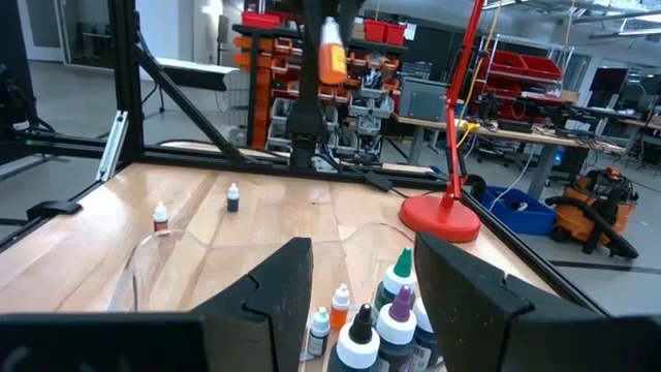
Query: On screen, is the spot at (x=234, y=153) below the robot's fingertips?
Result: no
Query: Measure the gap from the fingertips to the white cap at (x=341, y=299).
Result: 0.262 meters
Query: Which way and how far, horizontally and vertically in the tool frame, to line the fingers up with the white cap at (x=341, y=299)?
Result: left by 0.002 meters and down by 0.178 meters
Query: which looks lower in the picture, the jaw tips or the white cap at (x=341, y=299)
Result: the white cap at (x=341, y=299)
